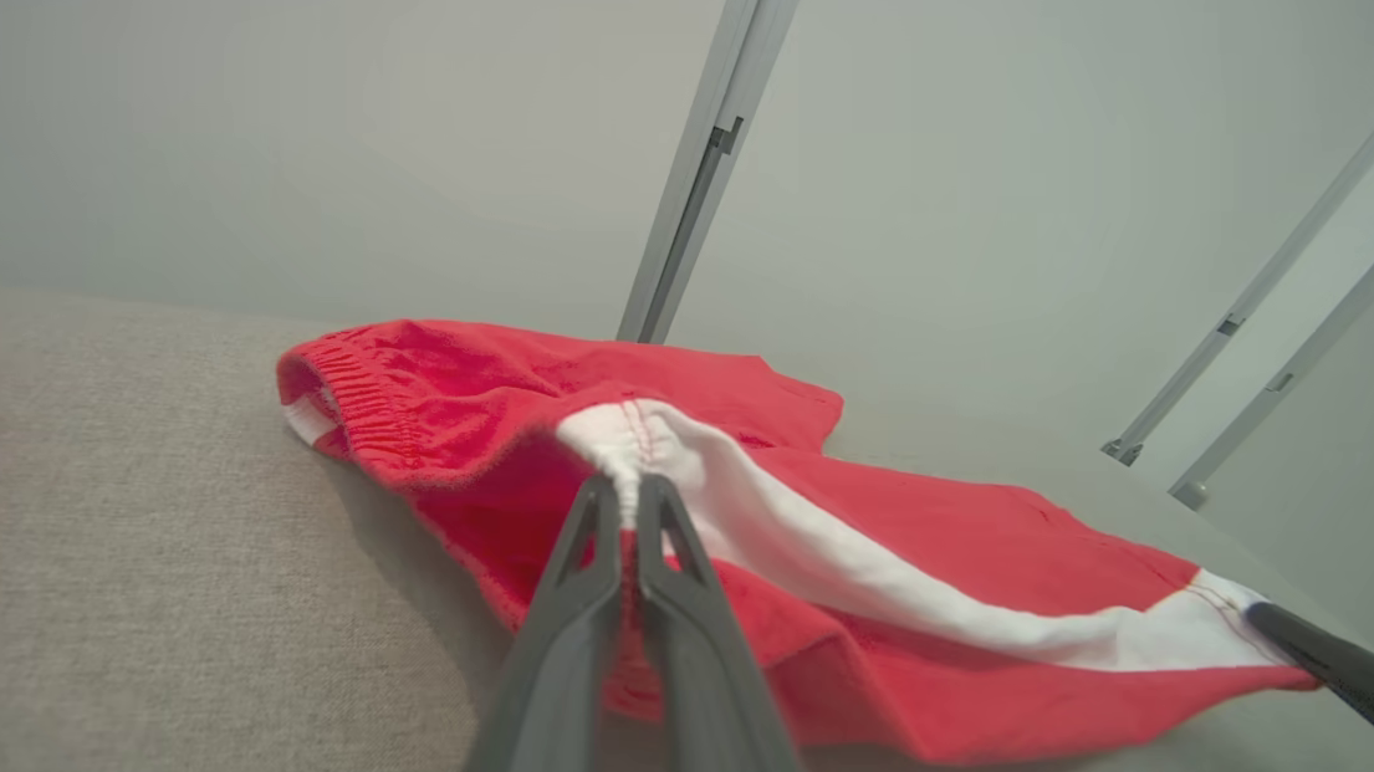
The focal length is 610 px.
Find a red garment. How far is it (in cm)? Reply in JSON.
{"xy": [979, 634], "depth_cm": 16.4}
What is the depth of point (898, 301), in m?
0.795
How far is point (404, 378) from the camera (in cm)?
21.3
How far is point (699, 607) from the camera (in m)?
0.073
